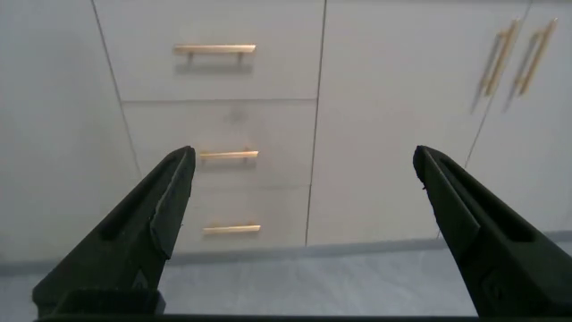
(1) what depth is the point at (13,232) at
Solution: 75.2 cm
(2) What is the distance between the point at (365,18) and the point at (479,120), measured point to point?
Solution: 40.6 cm
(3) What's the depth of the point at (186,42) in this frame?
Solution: 53.0 cm
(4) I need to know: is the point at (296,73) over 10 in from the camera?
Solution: yep
